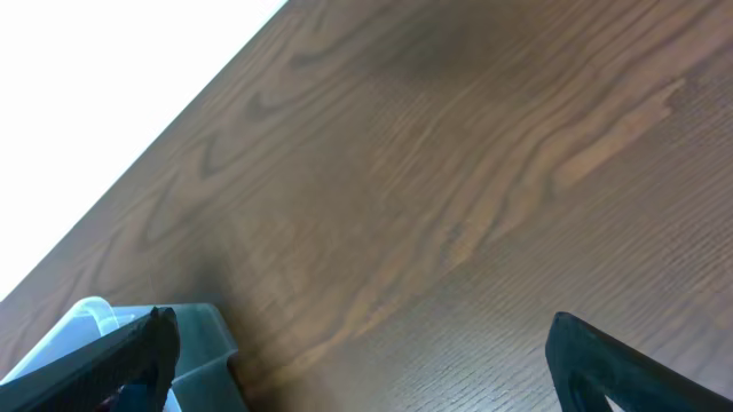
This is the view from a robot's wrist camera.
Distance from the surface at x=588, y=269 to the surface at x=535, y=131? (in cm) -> 12.0cm
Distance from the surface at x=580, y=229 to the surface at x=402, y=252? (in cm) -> 14.8cm
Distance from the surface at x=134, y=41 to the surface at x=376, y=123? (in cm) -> 25.5cm
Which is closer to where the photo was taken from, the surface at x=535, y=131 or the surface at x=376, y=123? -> The surface at x=535, y=131
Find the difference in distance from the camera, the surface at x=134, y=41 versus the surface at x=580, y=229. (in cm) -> 7.3cm
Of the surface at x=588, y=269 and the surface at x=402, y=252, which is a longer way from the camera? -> The surface at x=402, y=252
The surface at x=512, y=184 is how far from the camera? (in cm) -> 31.7cm
